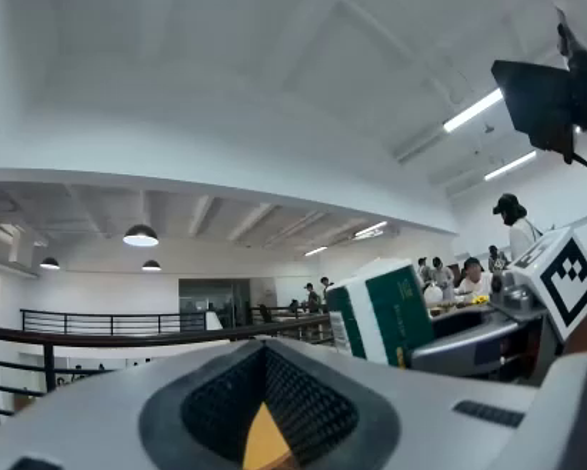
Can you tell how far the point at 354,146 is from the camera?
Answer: 9.1 feet
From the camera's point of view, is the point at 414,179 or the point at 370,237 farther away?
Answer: The point at 370,237
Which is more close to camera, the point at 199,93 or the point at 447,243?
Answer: The point at 199,93
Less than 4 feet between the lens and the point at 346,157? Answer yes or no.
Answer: No
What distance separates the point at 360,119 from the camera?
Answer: 9.6 feet
